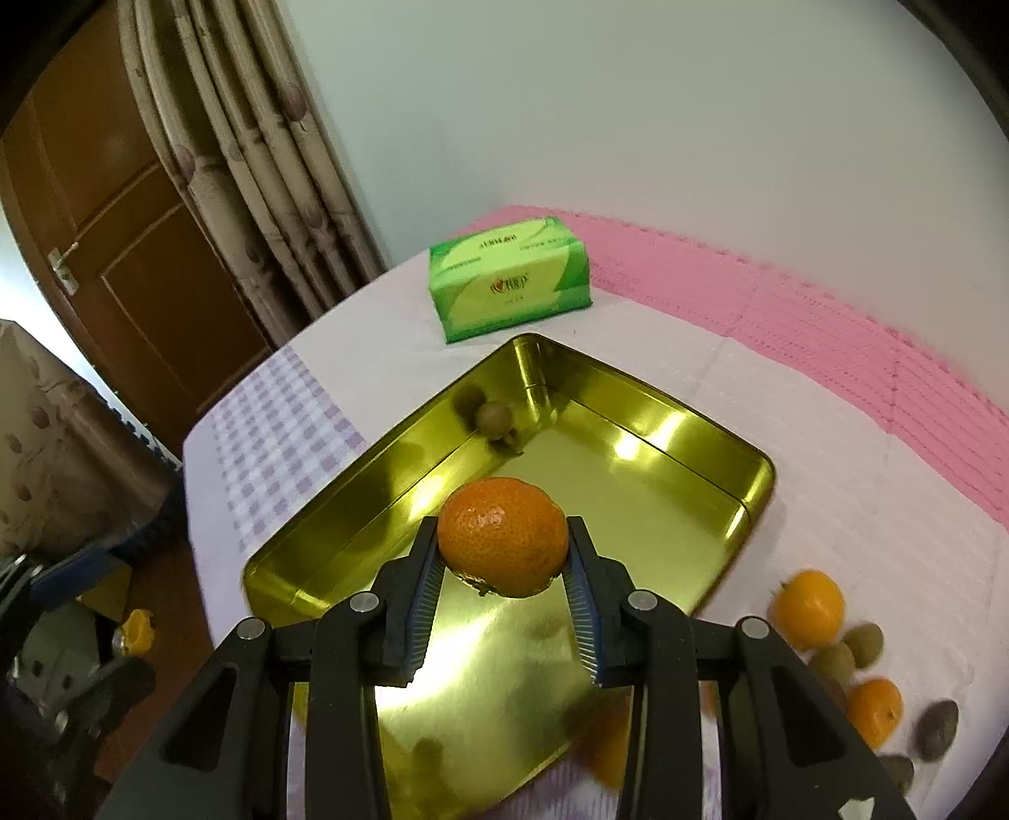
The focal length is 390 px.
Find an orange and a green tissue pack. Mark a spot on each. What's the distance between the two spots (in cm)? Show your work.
Orange: pixel (502, 533), depth ≈ 9.3 cm
Green tissue pack: pixel (523, 272), depth ≈ 28.7 cm
Difference across the image ≈ 14.9 cm
Depth difference = 28.7 - 9.3 = 19.4 cm
Straight-line distance = √(difference across the image² + depth difference²) = √(14.9² + 19.4²) = 24.5 cm
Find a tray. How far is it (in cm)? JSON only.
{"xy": [670, 494], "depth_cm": 19.6}
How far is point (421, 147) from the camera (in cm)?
59.1
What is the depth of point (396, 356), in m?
0.34
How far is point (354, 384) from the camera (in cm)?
32.7
